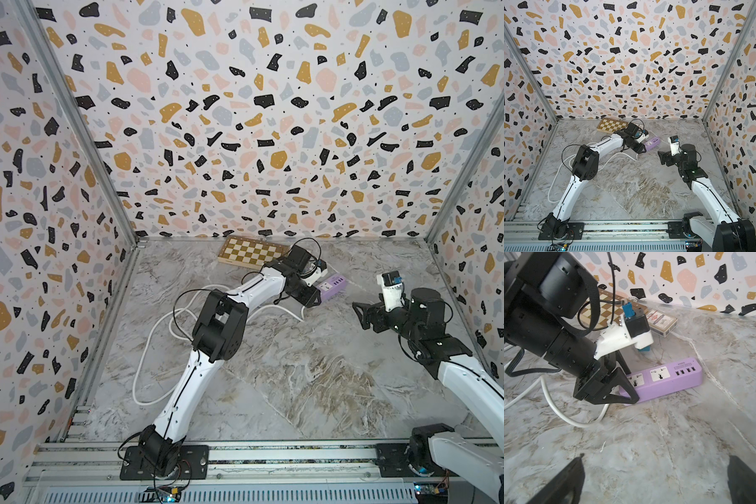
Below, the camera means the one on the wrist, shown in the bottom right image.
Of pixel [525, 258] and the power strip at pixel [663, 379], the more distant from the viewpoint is the power strip at pixel [663, 379].
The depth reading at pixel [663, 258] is 0.419 m.
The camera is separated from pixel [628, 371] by 0.320 m.
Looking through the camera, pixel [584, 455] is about 0.292 m away.
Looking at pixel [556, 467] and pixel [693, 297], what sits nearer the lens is pixel [556, 467].
